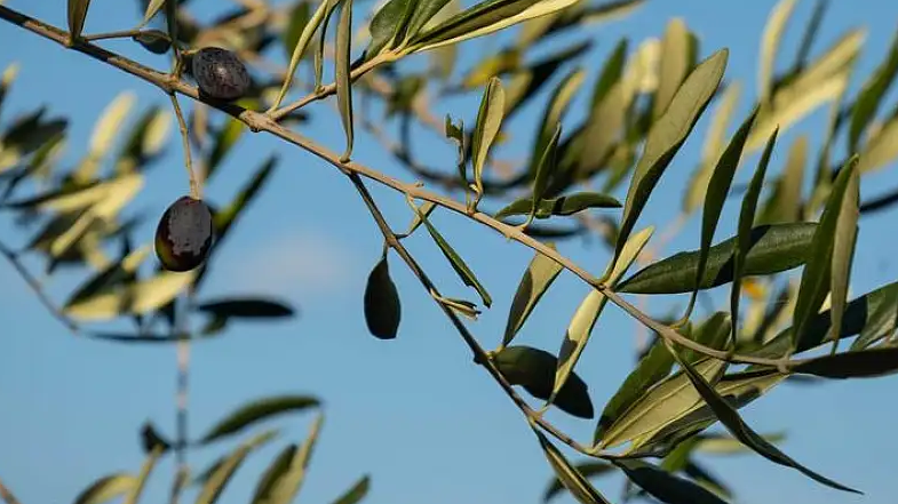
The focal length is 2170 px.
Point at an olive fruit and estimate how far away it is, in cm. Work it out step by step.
Location: (184, 236)
Edge pixels: (175, 272), (195, 198)
Size in pixels = √((195 − 175)² + (272 − 198)²) = 77 px
Physical size ≈ 2.1 cm
Depth = focal length × physical size / size in pixels = 2170 × 2.1 / 77 = 59.2 cm
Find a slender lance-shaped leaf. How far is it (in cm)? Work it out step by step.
Location: (718, 206)
Edge pixels: (688, 318), (752, 112)
Size in pixels = √((752 − 688)² + (318 − 112)²) = 216 px
Physical size ≈ 4.9 cm
Depth = focal length × physical size / size in pixels = 2170 × 4.9 / 216 = 49.2 cm
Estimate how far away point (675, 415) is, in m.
0.522
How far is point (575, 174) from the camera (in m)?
0.780
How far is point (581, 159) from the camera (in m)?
0.779
